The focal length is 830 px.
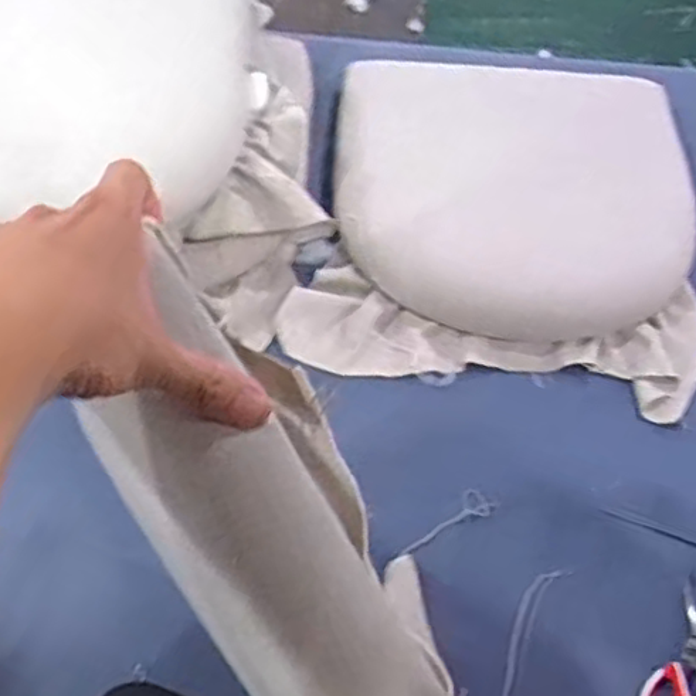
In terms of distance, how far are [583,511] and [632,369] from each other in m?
0.184

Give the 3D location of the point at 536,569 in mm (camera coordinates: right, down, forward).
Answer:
(187, 220, 814)

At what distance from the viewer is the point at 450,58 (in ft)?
3.892

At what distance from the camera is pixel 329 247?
1.028m

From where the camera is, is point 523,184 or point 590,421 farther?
point 523,184

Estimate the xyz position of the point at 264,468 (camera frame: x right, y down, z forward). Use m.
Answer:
(-0.035, 0.050, 0.340)

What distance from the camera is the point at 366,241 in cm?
100.5

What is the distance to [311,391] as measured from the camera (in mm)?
375

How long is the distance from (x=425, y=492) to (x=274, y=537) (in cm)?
52.9

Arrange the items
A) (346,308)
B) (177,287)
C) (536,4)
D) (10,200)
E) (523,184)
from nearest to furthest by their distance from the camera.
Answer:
(177,287) < (10,200) < (346,308) < (523,184) < (536,4)

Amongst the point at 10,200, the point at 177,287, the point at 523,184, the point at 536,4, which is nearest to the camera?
the point at 177,287

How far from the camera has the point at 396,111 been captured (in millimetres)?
1092

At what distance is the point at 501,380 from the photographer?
3.036 feet

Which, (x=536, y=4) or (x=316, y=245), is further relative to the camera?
(x=536, y=4)

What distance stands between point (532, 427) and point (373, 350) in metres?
0.200

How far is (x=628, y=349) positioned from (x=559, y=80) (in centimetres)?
41.4

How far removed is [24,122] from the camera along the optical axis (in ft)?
2.915

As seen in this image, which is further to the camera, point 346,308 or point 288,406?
point 346,308

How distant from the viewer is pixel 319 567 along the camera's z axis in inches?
13.37

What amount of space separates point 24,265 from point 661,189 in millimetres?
998

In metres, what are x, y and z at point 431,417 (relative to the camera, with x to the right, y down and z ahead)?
(0.090, 0.075, 0.892)

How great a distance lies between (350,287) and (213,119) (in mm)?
246

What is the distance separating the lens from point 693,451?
0.880m
